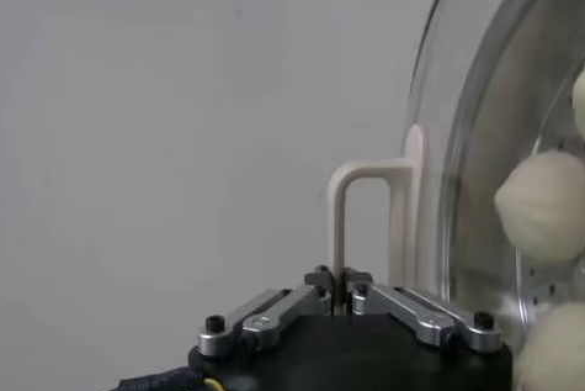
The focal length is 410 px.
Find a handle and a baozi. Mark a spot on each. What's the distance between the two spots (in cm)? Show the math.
Handle: at (363, 202), depth ≈ 55.0 cm
Baozi: at (548, 202), depth ≈ 26.3 cm
Gap across the image ≈ 8.8 cm
Depth gap = 55.0 - 26.3 = 28.7 cm
Total distance = √(gap across the image² + depth gap²) = √(8.8² + 28.7²) = 30.0 cm
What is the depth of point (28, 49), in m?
0.512
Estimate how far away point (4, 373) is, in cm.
58.5
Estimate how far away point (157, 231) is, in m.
0.556
